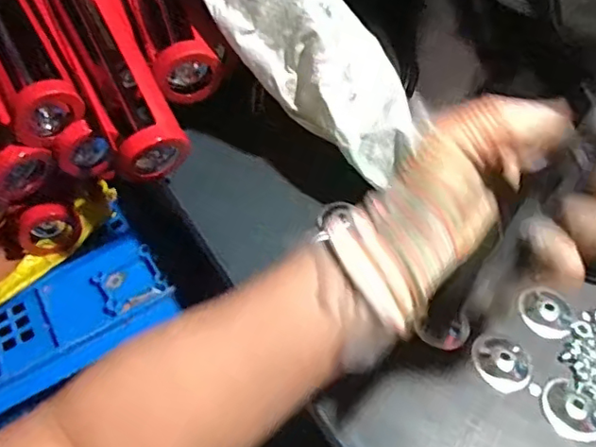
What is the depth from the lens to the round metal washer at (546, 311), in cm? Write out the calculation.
Opposite edges: (520, 315), (573, 315)
Real span across the line of sight ≈ 3.3 cm
Span in the image = 573 − 520 = 53 px
Focal length ≈ 570 px
Distance from the camera = focal length × real span / span in the image = 570 × 3.3 / 53 = 35.5 cm
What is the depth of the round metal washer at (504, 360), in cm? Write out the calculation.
Opposite edges: (472, 364), (530, 364)
Real span across the line of sight ≈ 3.5 cm
Span in the image = 530 − 472 = 58 px
Distance from the camera = focal length × real span / span in the image = 570 × 3.5 / 58 = 34.4 cm
